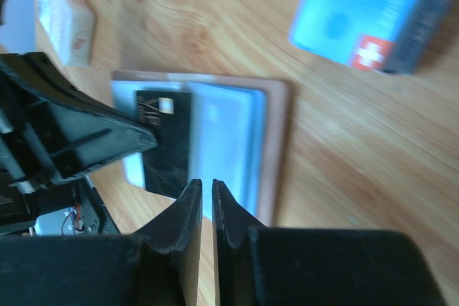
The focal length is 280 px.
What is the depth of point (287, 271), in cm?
3.1
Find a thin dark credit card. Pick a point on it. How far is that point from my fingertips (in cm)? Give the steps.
Where the fingertips would meet: pixel (195, 186), depth: about 14.9 cm
Thin dark credit card: pixel (162, 105), depth: about 20.3 cm
Forward = object depth - fingertip depth = 20.3 - 14.9 = 5.4 cm
Right of the fingertips: about -2.6 cm
Down from the fingertips: about -5.2 cm
Straight-line distance = sqrt(forward^2 + right^2 + down^2) = sqrt(5.4^2 + (-2.6)^2 + (-5.2)^2) = 7.9 cm
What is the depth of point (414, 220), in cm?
11.6
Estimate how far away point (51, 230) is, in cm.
45.8
